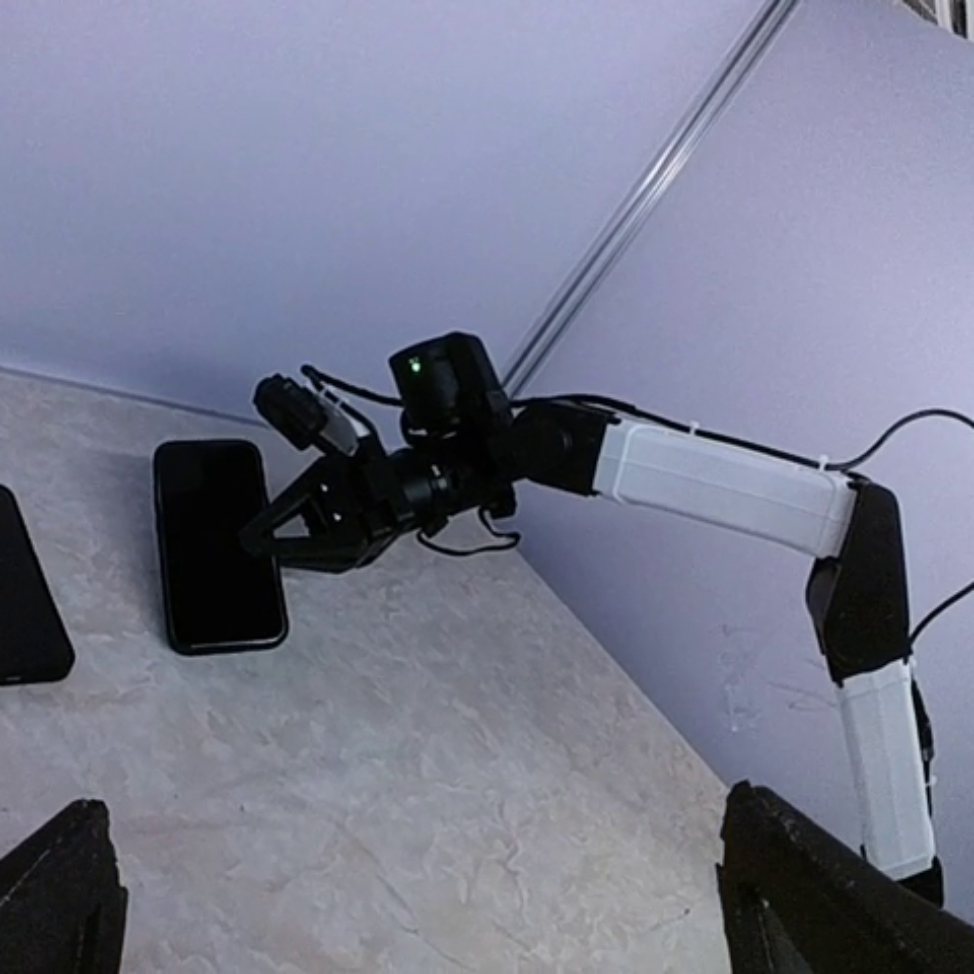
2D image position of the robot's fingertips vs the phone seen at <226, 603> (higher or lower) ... lower
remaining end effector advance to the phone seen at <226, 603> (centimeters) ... 30
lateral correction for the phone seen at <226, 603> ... left
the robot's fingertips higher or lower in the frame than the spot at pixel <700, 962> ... higher
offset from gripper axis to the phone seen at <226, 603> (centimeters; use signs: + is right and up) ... (-12, -17)
